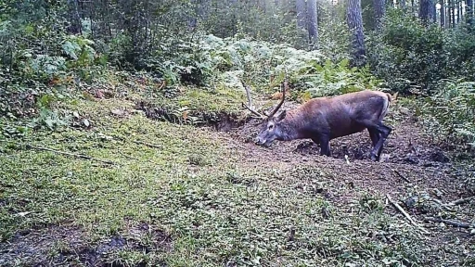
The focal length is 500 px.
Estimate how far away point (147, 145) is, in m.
6.492
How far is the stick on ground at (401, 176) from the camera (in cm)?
573.8
